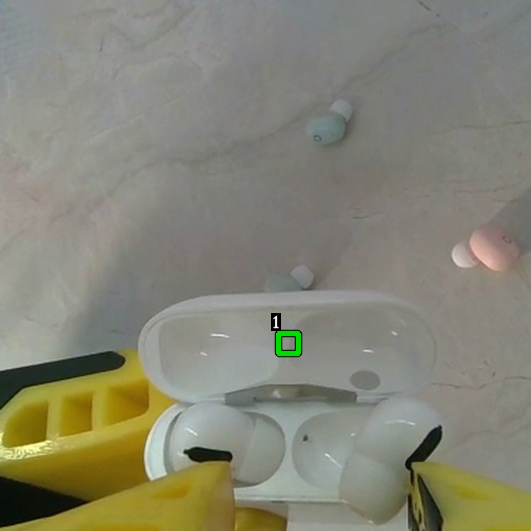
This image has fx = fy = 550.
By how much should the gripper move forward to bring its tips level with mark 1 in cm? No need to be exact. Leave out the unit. 2
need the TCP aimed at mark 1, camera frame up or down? up
